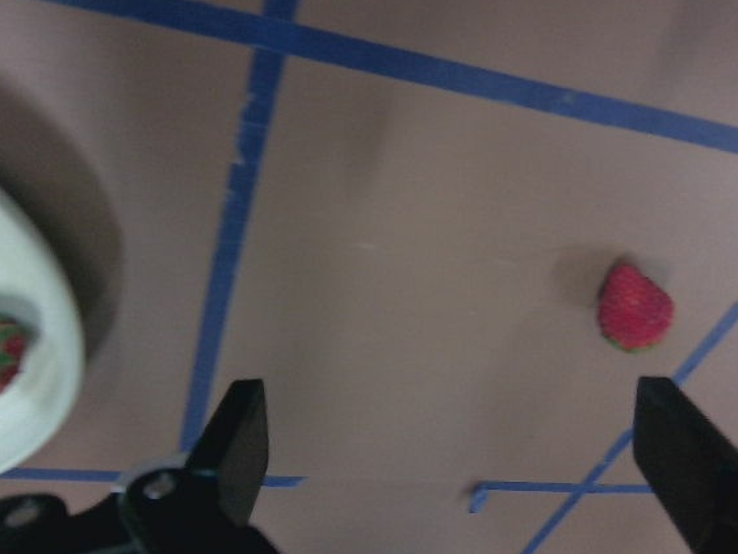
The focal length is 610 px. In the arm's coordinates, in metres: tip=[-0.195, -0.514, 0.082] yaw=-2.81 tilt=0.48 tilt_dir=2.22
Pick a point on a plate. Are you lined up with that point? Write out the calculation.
Plate: pixel (19, 277)
Where the gripper would land: (401, 207)
Gap right in the picture ≈ -0.133 m
Gap up in the picture ≈ -0.004 m
Picture right, in the arm's axes = (cos(yaw), sin(yaw)) = (cos(-2.81), sin(-2.81)) = (-0.946, -0.326)
Picture up, in the arm's axes = (-sin(yaw), cos(yaw)) = (0.326, -0.946)
Move = gap right × picture right + gap up × picture up = -0.133 × (-0.946, -0.326) + (-0.004) × (0.326, -0.946) = (0.125, 0.047) m
Target = tip + move = (-0.195, -0.514) + (0.125, 0.047) = (-0.070, -0.467) m
Distance to move = √(0.125² + 0.047²) = 0.134 m
Lined up (within 0.02 m)? 0.134 ≥ 0.02, so no
